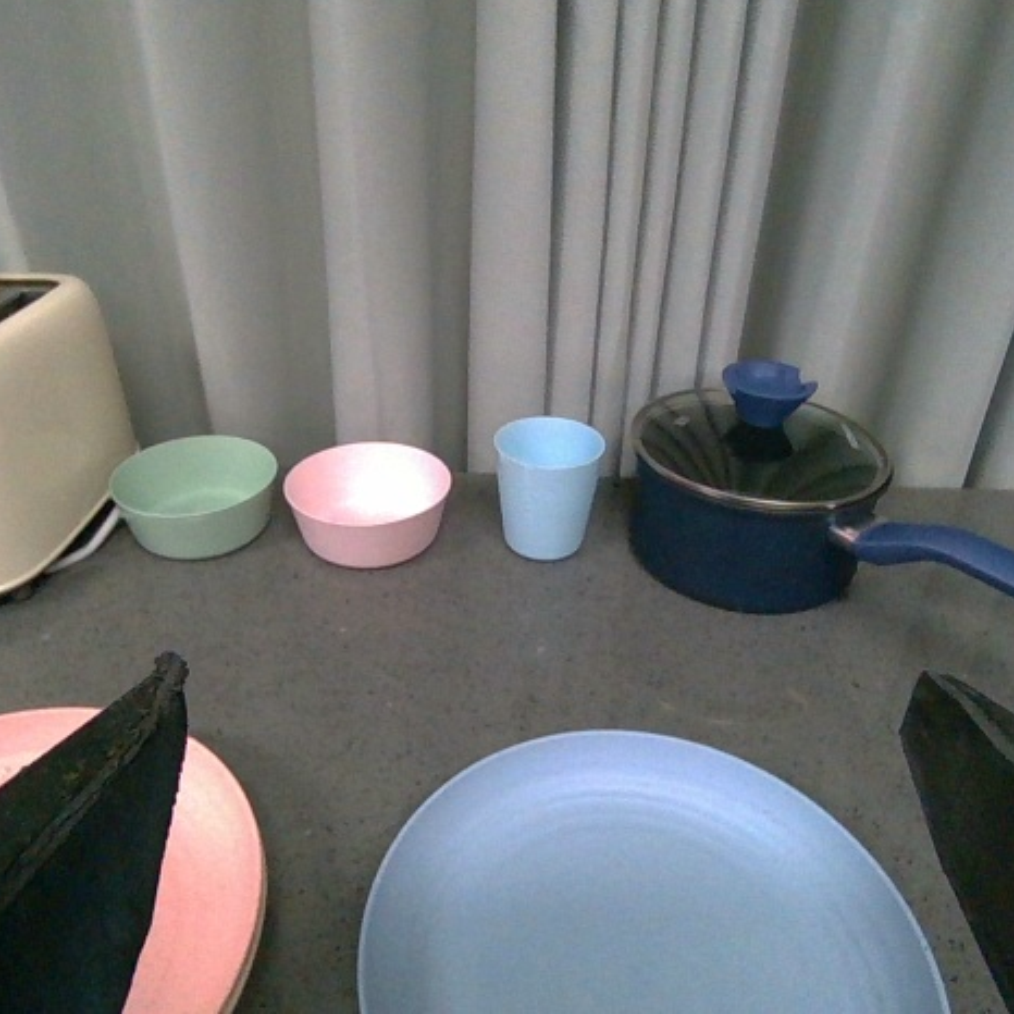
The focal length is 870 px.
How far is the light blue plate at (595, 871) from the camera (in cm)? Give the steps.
True size ≈ 21.2 cm
Opposite edges: (379, 872), (882, 872)
Size in the image = 882 - 379 = 503 px
Distance = focal length · true size / size in the image = 870 · 21.2 / 503 = 36.7 cm
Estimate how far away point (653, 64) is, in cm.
54.0
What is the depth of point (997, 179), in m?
0.576
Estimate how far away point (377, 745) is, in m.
0.456
